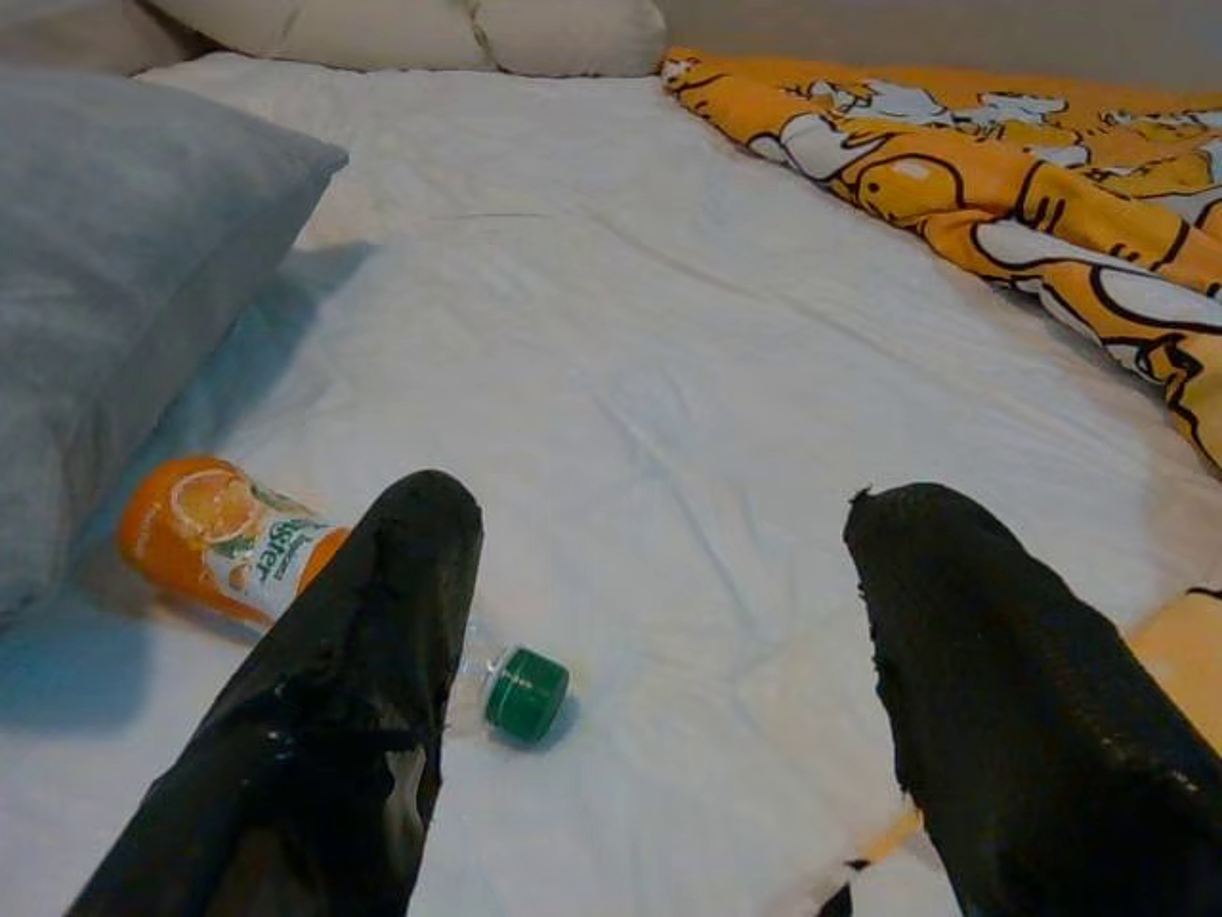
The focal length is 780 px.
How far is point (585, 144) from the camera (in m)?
0.883
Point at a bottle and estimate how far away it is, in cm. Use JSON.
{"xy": [249, 545], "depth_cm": 30.5}
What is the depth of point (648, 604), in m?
0.356
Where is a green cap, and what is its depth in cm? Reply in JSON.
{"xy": [520, 690], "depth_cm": 28.9}
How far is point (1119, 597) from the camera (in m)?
0.367
